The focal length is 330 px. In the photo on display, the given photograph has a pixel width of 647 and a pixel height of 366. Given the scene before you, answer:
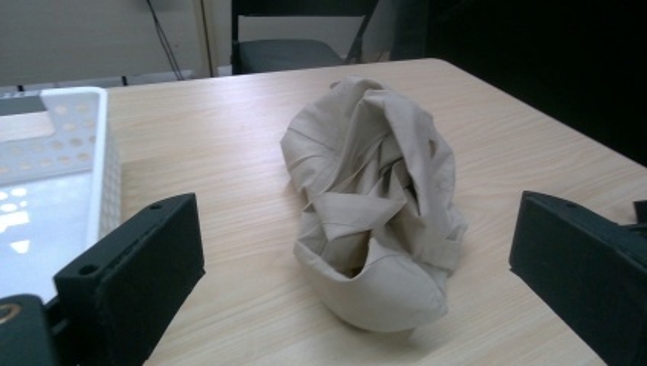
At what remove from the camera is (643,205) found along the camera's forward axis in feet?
1.010

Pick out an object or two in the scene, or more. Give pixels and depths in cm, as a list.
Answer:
- crumpled beige cloth (373,220): 18.7 cm
- white perforated basket (54,163): 28.9 cm

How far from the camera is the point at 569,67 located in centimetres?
94.6

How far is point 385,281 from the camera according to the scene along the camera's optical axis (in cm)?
18.1

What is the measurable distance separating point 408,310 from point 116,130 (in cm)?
35.2

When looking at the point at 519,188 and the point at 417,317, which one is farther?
the point at 519,188

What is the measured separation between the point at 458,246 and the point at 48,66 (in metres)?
1.593

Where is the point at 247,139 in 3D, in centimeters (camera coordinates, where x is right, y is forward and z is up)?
(-8.4, 36.8, 4.9)

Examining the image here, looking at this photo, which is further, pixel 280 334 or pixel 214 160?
pixel 214 160

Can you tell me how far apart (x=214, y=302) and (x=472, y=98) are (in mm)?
465

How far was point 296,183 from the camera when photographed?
0.291m

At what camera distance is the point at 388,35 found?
1489mm

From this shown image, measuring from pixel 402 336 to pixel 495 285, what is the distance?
0.088 metres

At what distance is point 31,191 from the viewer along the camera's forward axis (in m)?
0.279

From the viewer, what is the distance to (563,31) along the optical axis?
0.950 metres

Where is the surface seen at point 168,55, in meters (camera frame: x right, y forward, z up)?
(-0.649, 1.378, 0.535)

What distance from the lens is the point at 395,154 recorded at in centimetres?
20.9

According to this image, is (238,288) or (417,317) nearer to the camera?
(417,317)
